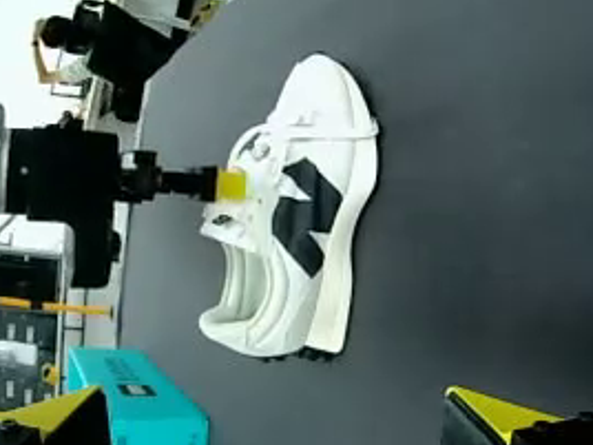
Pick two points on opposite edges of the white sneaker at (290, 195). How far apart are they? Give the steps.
Real span ≈ 27.6 cm
Endpoints: (259, 354), (318, 57)
Span in the image = √((318 - 259)² + (354 - 57)²) = 303 px
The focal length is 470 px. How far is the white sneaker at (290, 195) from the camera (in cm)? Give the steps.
Distance = focal length · real span / span in the image = 470 · 27.6 / 303 = 42.8 cm
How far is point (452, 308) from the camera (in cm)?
32.0
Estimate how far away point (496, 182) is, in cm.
30.2
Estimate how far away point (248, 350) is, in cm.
39.8
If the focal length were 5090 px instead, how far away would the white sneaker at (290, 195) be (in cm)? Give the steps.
Distance = focal length · real span / span in the image = 5090 · 27.6 / 303 = 463.6 cm
